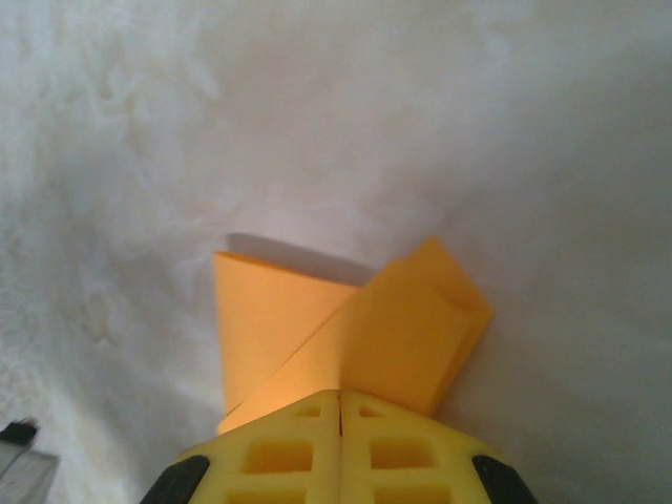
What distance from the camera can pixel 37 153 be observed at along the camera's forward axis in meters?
0.228

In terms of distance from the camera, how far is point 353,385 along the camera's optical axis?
0.094m

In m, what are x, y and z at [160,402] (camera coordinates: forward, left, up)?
(0.173, 0.074, -0.062)

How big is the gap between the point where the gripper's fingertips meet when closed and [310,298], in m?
0.027

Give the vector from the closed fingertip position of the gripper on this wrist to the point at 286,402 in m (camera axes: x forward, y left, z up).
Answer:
(0.017, 0.014, -0.004)

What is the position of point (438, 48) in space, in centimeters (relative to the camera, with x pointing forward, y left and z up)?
(7.4, -1.8, 3.7)

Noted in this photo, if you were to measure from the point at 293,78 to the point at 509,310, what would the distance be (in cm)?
7.0

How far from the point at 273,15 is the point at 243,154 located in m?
0.035

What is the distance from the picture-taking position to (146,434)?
7.38 inches

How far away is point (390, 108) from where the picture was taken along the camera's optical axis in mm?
82

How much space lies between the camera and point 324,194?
0.096 metres

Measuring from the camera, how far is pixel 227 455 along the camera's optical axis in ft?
0.211

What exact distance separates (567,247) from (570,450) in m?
0.035

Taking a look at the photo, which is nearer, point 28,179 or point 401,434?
point 401,434

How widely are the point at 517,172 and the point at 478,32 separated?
25 millimetres

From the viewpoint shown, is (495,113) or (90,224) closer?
(495,113)

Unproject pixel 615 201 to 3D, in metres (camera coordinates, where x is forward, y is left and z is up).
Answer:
(0.060, -0.041, 0.008)

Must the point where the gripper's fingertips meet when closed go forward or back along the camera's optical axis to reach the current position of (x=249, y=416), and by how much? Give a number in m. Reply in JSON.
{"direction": "forward", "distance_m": 0.031}

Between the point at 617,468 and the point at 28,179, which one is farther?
the point at 28,179

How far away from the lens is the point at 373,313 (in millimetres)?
88

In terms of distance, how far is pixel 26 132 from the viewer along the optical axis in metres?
0.234

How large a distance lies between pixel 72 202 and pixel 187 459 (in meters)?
0.186

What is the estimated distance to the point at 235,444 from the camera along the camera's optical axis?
6.7cm

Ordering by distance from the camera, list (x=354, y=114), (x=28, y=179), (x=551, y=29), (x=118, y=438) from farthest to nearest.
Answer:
1. (x=28, y=179)
2. (x=118, y=438)
3. (x=354, y=114)
4. (x=551, y=29)

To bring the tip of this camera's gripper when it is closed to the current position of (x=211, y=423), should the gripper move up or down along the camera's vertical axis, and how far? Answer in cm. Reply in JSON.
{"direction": "down", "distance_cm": 2.5}

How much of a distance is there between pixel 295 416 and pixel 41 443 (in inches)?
14.35

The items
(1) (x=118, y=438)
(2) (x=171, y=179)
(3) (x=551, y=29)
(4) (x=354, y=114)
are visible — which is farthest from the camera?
(1) (x=118, y=438)
